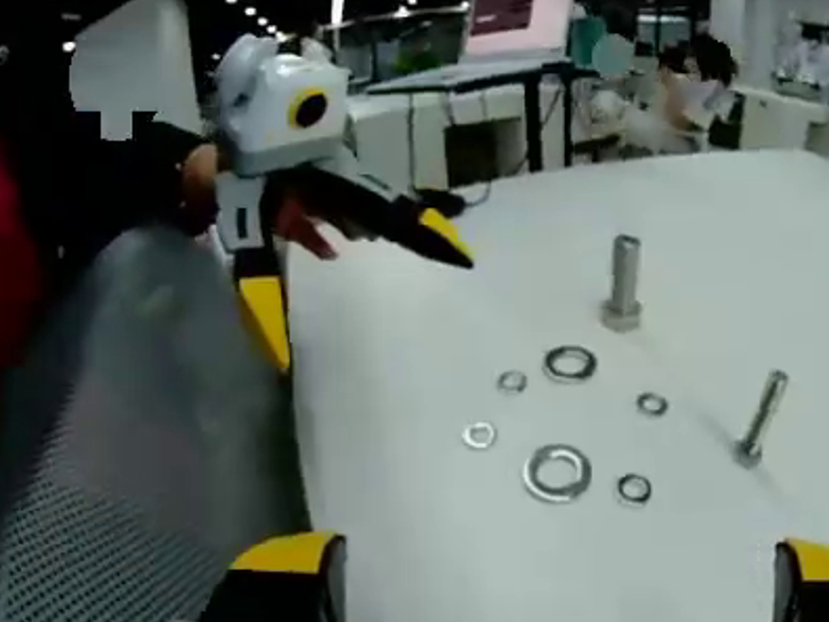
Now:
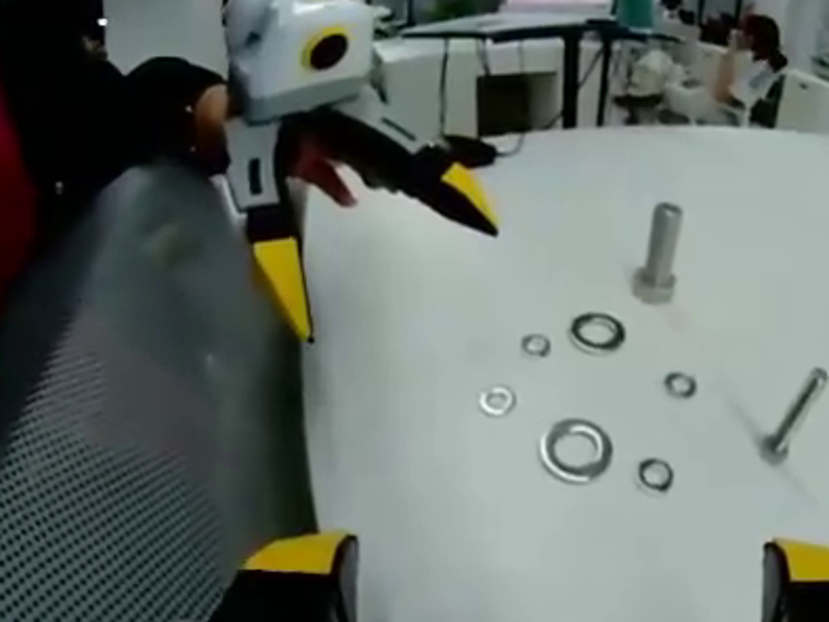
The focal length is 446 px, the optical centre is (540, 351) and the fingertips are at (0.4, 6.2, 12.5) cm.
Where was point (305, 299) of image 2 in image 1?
[289, 348]
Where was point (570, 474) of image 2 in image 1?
[553, 495]
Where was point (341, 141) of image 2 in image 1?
[321, 196]
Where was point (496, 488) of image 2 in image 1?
[483, 515]
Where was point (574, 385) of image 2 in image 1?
[551, 414]
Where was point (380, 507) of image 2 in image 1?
[375, 539]
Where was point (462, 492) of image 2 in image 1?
[451, 521]
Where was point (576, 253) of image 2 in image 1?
[545, 290]
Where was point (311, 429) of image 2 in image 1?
[306, 468]
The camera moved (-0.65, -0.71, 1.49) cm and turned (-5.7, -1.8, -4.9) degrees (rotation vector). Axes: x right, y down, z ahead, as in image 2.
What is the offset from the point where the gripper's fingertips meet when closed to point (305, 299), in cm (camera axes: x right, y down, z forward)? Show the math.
In image 1: (289, 348)
Lens distortion: too large to triangulate
Estimated depth ≈ 21.8 cm
Right of the camera ≈ -12.8 cm
Down from the camera ≈ -2.9 cm
From the fingertips = (right, down, depth) - fingertips = (-12.8, -2.9, 21.8) - (0.4, 6.2, 12.5) = (-13.2, -9.1, 9.3) cm
Would the fingertips close on that exact spot? no
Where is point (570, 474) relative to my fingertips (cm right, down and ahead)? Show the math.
In image 1: (553, 495)
Lens distortion: too large to triangulate
Estimated depth ≈ 20.6 cm
Right of the camera = (x - centre x) · depth / focal length = (570 - 540) · 20.6 / 446 = 1.4 cm
Down from the camera = (y - centre y) · depth / focal length = (474 - 351) · 20.6 / 446 = 5.7 cm
From the fingertips = (right, down, depth) - fingertips = (1.4, 5.7, 20.6) - (0.4, 6.2, 12.5) = (1.0, -0.5, 8.1) cm
Would the fingertips close on that exact spot? no
